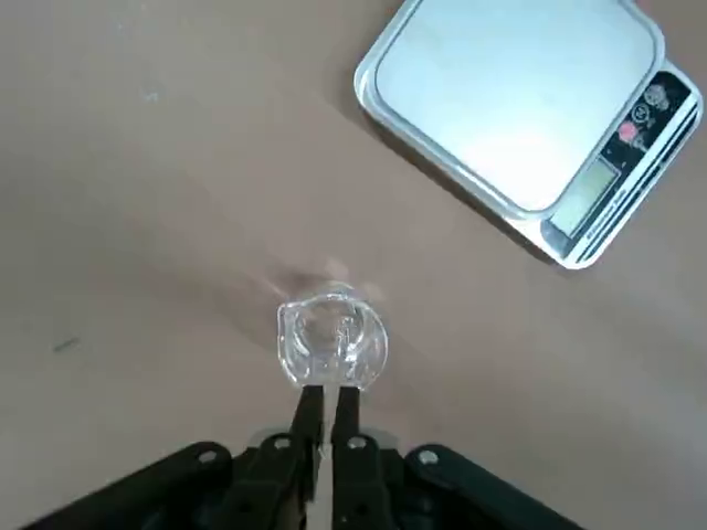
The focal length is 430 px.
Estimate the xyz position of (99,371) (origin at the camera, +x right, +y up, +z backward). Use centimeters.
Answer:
(-17.4, -6.9, -29.1)

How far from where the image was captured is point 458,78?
253mm

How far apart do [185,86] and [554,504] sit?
1.343 feet

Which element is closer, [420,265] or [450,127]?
[450,127]

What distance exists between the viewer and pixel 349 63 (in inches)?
11.04

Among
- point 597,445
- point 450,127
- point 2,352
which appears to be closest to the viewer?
point 450,127

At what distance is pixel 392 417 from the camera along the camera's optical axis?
0.32 meters

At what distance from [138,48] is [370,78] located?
5.86 inches

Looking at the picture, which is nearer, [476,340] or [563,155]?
[563,155]

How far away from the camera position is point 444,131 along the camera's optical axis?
257 millimetres

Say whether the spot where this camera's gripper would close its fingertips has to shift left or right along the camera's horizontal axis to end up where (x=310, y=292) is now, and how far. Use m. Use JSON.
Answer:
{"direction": "left", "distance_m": 0.022}

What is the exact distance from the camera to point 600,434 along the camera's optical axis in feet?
1.09

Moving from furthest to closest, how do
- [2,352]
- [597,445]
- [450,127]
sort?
1. [597,445]
2. [2,352]
3. [450,127]

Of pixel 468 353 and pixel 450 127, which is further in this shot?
pixel 468 353

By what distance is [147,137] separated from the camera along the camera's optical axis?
0.27m

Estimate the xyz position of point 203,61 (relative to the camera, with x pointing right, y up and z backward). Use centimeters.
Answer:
(-9.7, 13.4, -27.2)

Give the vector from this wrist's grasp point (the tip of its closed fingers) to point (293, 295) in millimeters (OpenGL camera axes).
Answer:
(-34, 34, -140)

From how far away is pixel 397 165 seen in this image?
0.29 meters

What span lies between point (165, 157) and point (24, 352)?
162 mm

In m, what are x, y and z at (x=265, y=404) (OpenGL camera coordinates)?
(-0.064, -0.095, -0.305)

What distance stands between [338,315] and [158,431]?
6.01 inches

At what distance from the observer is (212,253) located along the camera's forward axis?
288 mm

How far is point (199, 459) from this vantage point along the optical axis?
0.10 meters

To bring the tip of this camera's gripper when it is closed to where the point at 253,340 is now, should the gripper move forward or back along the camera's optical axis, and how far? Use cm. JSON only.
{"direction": "forward", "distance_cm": 14.2}

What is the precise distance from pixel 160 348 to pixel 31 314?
8.6cm

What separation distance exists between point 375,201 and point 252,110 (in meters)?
0.10

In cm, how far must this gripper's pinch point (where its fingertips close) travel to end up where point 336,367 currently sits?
12.7
